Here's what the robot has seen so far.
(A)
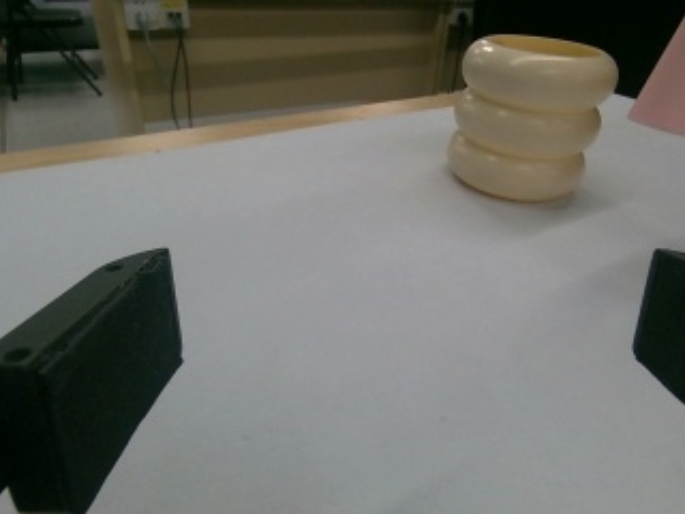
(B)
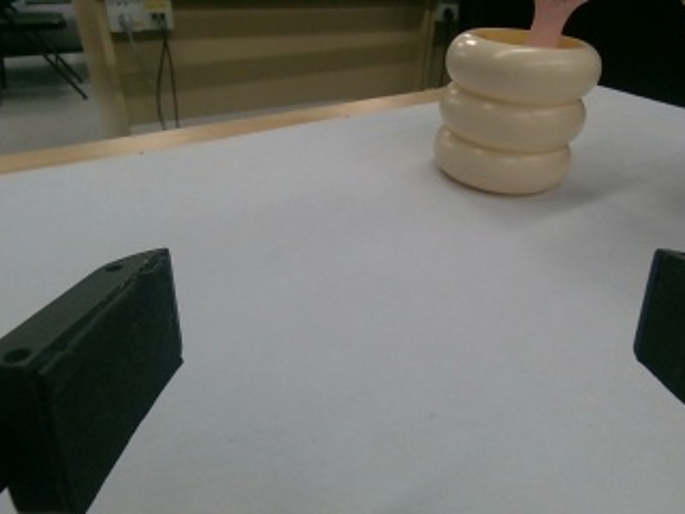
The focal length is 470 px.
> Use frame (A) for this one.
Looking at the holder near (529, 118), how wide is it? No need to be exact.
Approx. 0.10 metres
